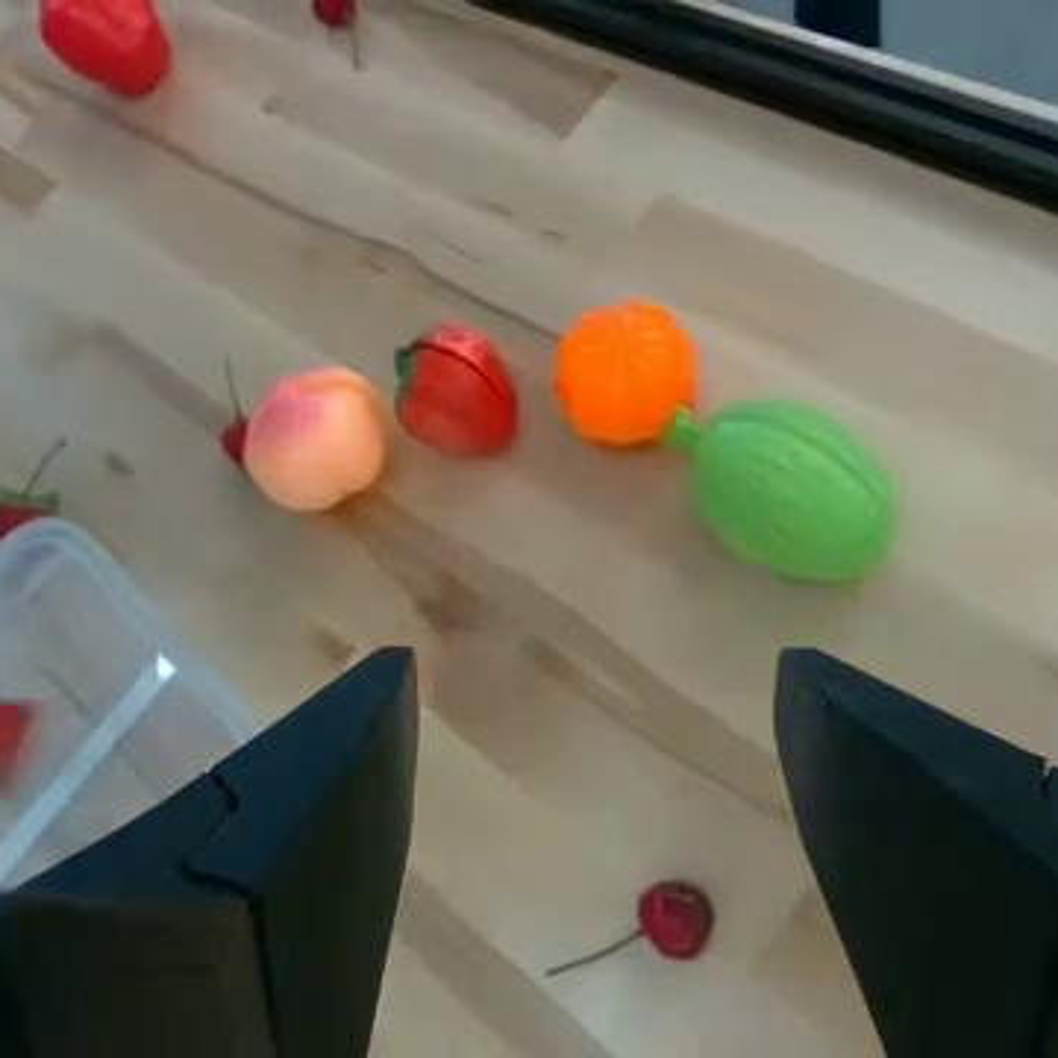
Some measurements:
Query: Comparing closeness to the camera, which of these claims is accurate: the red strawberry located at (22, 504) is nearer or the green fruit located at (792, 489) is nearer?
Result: the green fruit is nearer
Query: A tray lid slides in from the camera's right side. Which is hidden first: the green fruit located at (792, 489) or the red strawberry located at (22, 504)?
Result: the green fruit
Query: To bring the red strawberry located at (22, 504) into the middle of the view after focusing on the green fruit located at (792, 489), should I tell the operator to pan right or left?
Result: left
